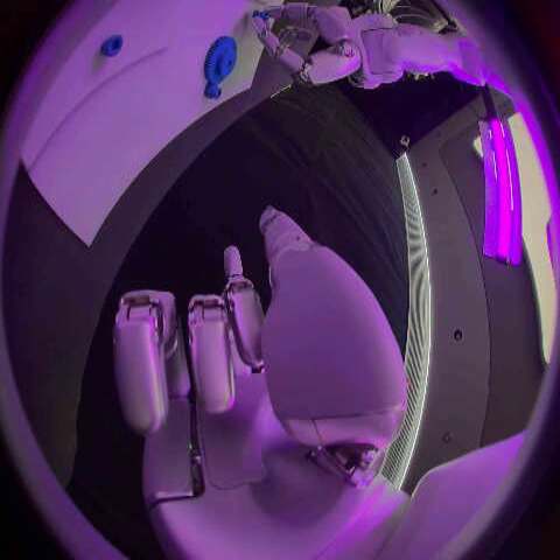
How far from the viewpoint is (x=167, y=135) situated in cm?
14.6

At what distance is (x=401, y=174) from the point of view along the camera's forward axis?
5.940 ft

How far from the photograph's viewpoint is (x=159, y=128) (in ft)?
0.41

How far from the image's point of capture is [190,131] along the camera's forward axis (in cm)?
18.8

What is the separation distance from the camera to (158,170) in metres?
0.17

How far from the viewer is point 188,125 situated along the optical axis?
17.2 cm
